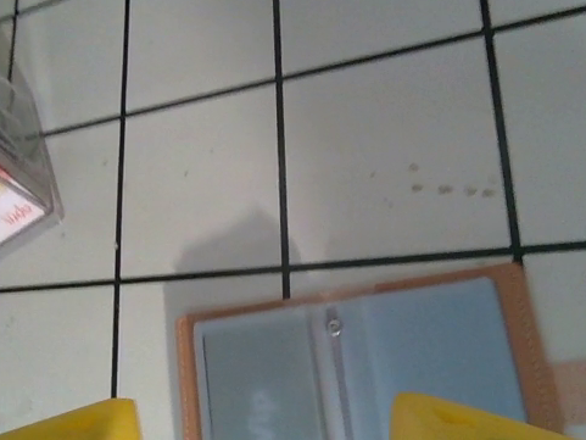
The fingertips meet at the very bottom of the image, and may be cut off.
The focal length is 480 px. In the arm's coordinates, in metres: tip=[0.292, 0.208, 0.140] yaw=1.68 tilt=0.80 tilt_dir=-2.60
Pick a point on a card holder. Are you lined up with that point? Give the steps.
Card holder: pixel (435, 356)
Going straight down, the gripper lands at: (378, 389)
Offset right in the image ≈ 0.024 m
Offset up in the image ≈ 0.014 m
Image right, in the arm's axes = (cos(yaw), sin(yaw)) = (cos(1.68), sin(1.68)) = (-0.109, 0.994)
Image up, in the arm's axes = (-sin(yaw), cos(yaw)) = (-0.994, -0.109)
Move = offset right × image right + offset up × image up = 0.024 × (-0.109, 0.994) + 0.014 × (-0.994, -0.109) = (-0.017, 0.022) m
Target = tip + move = (0.292, 0.208) + (-0.017, 0.022) = (0.275, 0.230) m
Distance to move = √((-0.017)² + 0.022²) = 0.028 m
Lined up (within 0.02 m)? 0.028 ≥ 0.02, so no
